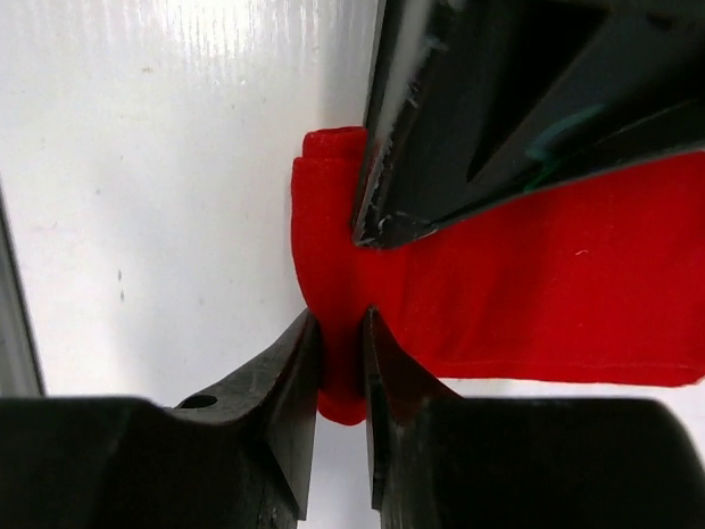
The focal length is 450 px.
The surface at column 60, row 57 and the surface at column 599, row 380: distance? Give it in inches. 8.5
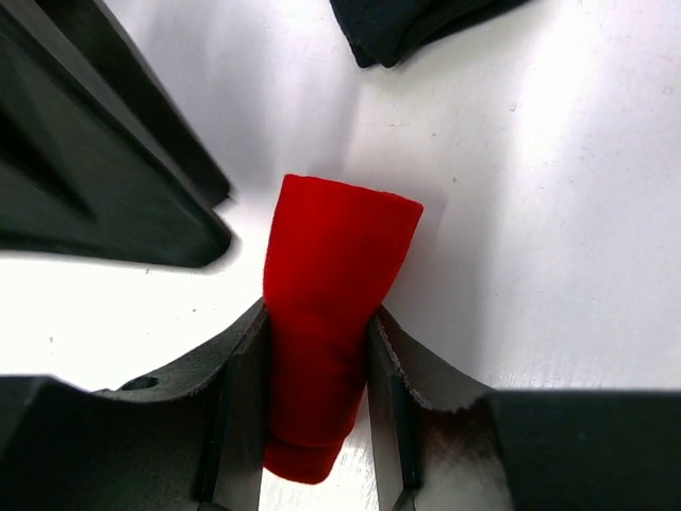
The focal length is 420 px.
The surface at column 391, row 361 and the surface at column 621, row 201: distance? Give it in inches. 3.9
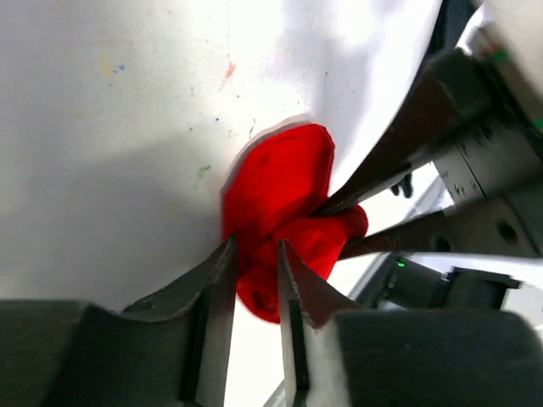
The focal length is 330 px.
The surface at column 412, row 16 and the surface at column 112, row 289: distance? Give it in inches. 10.7
